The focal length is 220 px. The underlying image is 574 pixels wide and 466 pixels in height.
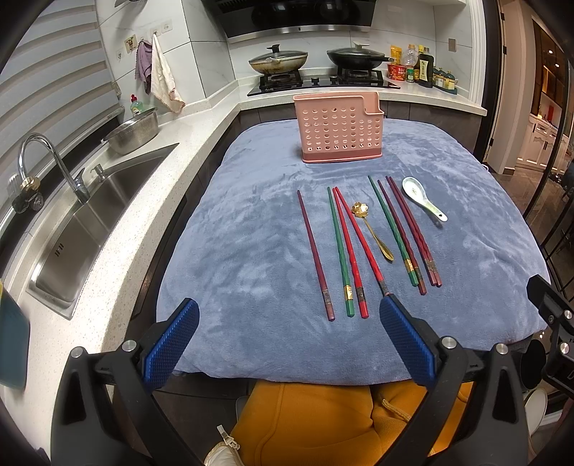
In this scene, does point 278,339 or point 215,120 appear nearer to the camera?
point 278,339

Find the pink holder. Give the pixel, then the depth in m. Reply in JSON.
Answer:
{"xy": [339, 131], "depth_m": 0.411}

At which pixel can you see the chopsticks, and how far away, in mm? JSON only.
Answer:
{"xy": [342, 251], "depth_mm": 297}

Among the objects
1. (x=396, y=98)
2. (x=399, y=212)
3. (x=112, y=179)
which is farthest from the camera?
(x=396, y=98)

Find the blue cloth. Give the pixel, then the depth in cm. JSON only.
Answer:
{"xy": [251, 251], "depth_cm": 32.6}

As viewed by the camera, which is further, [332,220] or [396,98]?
[396,98]

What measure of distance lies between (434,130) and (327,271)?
0.637 m

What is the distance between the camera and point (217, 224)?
0.370 m

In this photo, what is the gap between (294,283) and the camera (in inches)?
11.04

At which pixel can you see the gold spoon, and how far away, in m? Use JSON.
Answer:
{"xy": [371, 229], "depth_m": 0.320}

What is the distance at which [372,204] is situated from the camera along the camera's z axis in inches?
14.05

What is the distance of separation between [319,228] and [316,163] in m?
0.198

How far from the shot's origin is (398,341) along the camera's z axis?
0.083m

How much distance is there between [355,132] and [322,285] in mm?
325

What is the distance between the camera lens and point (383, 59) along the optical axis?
679 millimetres

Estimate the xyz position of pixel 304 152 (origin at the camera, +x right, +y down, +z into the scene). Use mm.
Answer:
(37, -175, 463)

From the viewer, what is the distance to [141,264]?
30.3 cm

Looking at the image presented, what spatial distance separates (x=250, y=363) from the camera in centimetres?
21.7

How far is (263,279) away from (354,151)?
336 millimetres

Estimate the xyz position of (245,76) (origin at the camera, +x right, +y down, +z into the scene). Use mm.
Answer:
(-280, -1057, 1209)

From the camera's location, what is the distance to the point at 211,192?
0.460 metres
